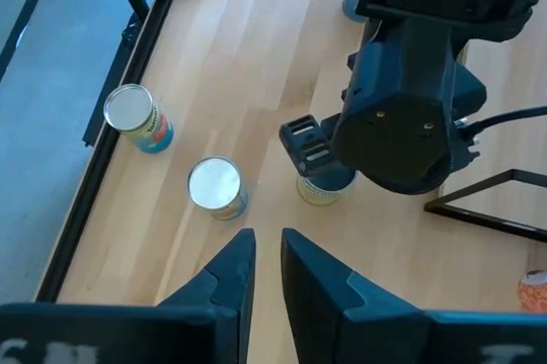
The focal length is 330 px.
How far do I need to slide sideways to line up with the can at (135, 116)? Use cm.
14.8 centimetres left

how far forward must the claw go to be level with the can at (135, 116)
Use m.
0.351 metres

